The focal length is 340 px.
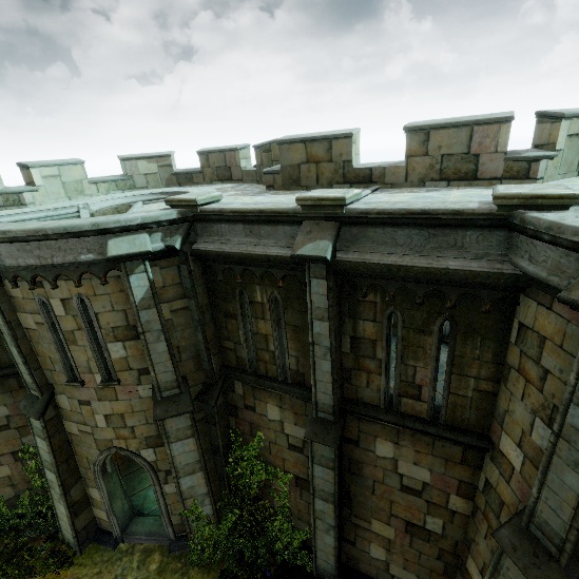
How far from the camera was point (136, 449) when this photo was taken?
9.72 m

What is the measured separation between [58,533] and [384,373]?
1264 centimetres

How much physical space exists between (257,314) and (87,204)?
288 inches

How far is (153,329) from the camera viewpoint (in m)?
8.31

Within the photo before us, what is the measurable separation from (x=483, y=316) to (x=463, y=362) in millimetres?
1016

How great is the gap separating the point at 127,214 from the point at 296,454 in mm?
7533

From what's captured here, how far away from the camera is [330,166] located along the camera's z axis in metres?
9.69

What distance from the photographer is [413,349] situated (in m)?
6.67

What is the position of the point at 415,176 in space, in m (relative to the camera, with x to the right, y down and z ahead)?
(3.25, -2.91, 8.73)

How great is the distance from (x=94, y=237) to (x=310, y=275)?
4.73m

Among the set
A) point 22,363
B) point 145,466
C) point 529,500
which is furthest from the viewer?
point 145,466

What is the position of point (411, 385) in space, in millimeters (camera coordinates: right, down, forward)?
(2577, 2017, 7001)

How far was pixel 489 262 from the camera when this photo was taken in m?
5.28

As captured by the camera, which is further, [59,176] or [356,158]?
[59,176]

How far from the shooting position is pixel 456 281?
219 inches

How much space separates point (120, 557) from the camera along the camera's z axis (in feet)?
35.2

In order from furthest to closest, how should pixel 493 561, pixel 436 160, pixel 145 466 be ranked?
1. pixel 145 466
2. pixel 436 160
3. pixel 493 561

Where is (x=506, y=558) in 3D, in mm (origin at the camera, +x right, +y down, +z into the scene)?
(3602, 4452, 5427)

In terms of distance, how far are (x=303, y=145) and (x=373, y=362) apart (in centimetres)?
647

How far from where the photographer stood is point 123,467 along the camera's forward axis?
13.9 m

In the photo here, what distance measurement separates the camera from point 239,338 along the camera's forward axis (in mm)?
8977

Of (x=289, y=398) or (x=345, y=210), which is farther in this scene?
(x=289, y=398)
